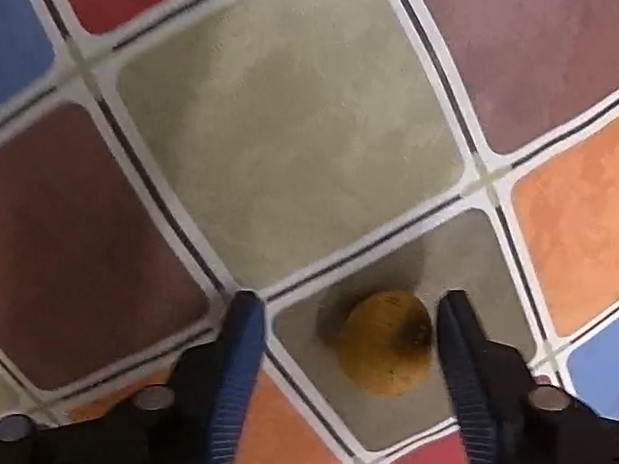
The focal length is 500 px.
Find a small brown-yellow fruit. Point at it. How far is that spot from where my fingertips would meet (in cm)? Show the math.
Where the fingertips would meet: pixel (354, 308), depth: about 12.9 cm
Small brown-yellow fruit: pixel (385, 338), depth: about 11.6 cm
Ahead = object depth - fingertip depth = 11.6 - 12.9 = -1.3 cm
Right of the fingertips: about 0.7 cm
Down from the fingertips: about 0.4 cm
Straight-line distance = sqrt(ahead^2 + right^2 + down^2) = sqrt((-1.3)^2 + 0.7^2 + 0.4^2) = 1.5 cm
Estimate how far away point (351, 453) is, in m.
0.148
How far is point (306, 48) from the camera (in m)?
0.115
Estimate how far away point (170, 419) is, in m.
0.073
